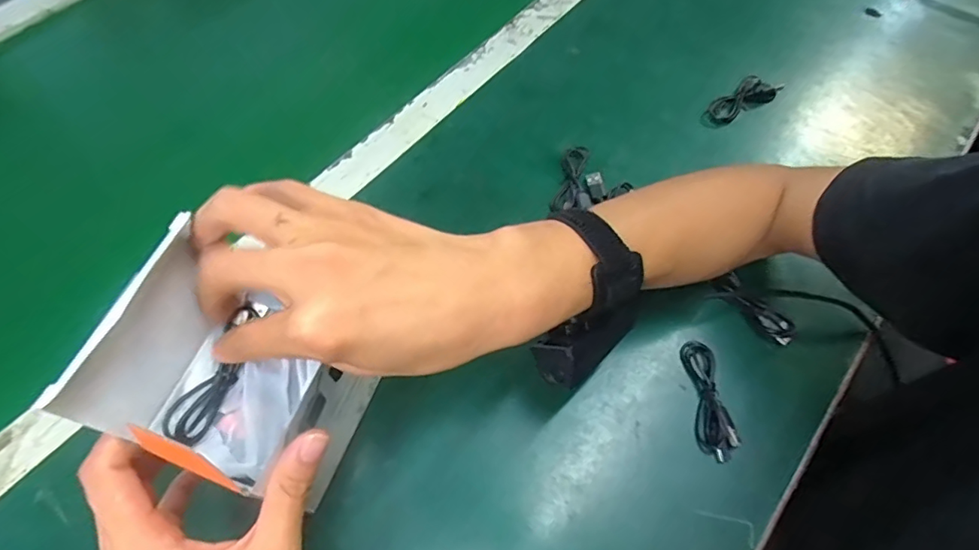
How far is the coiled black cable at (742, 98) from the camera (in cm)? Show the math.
Edge pixels: (705, 126), (782, 84)
Real span ≈ 8.6 cm
Apparent span = sqrt((782 - 705)^2 + (126 - 84)^2) = 88 px
Focal length ≈ 530 px
Depth = focal length * real span / apparent span = 530 * 8.6 / 88 = 51.8 cm
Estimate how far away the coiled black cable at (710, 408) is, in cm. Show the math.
Edge pixels: (687, 341), (725, 463)
Real span ≈ 9.0 cm
Apparent span = sqrt((725 - 687)^2 + (463 - 341)^2) = 128 px
Depth = focal length * real span / apparent span = 530 * 9.0 / 128 = 37.3 cm
